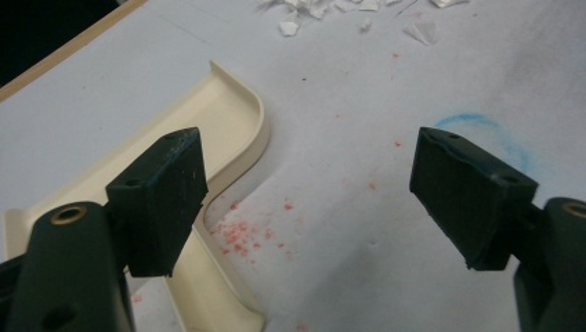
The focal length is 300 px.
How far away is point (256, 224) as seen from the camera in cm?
16.1

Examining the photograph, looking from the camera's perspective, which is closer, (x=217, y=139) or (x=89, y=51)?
(x=217, y=139)

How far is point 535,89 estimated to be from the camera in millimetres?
158

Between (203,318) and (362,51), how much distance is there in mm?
190

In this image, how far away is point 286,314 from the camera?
0.133m

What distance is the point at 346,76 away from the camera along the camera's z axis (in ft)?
0.660

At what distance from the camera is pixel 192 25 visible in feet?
0.971

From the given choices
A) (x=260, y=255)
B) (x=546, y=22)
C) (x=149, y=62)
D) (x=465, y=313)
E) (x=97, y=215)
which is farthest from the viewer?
(x=149, y=62)

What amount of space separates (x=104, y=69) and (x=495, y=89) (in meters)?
0.332

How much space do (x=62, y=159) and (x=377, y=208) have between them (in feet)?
0.799

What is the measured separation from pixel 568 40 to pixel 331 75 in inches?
5.32

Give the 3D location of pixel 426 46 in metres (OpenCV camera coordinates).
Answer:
(0.089, -0.078, 0.196)

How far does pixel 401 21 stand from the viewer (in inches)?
8.48

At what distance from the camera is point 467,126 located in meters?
0.158

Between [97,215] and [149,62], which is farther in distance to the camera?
[149,62]

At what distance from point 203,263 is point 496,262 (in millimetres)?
130

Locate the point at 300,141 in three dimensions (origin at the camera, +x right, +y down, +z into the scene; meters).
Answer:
(0.005, -0.014, 0.182)

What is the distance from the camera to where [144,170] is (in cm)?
7.7

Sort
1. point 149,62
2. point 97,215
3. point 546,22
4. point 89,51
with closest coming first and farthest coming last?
point 97,215 < point 546,22 < point 149,62 < point 89,51

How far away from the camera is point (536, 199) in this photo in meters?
0.131

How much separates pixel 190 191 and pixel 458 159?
0.260 ft

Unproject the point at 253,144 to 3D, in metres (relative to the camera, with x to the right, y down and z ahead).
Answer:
(-0.022, -0.012, 0.172)

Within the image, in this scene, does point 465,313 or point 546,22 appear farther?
point 546,22
